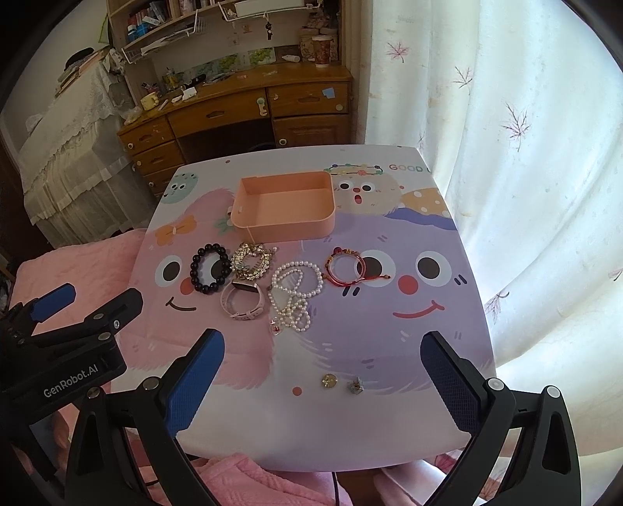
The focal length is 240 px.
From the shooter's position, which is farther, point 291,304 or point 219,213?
point 219,213

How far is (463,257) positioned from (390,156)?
30.5cm

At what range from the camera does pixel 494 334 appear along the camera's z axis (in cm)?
29.5

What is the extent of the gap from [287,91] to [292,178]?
0.647 meters

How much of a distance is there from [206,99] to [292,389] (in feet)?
3.586

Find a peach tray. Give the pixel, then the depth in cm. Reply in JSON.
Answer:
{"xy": [284, 212], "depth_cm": 44.0}

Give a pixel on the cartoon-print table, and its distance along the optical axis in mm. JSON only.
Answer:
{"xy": [448, 311], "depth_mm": 333}

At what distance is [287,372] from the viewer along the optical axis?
0.303 metres

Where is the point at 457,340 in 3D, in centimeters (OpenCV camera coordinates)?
(20.4, 11.0, 30.9)

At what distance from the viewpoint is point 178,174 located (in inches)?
21.38

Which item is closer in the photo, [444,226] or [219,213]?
[444,226]

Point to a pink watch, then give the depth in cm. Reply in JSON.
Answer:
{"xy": [243, 298], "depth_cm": 35.9}

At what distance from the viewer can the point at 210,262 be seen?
39.6cm

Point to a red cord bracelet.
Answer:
(345,267)

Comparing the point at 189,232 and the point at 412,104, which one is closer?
the point at 189,232

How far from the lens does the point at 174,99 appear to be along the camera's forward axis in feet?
2.500

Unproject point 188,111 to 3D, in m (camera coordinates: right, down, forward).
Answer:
(-0.602, -0.702, 0.778)

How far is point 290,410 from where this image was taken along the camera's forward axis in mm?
277

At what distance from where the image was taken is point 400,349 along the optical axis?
0.311 m

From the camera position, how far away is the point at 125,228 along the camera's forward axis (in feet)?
3.991

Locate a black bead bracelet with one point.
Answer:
(209,269)

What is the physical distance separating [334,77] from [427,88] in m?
0.543
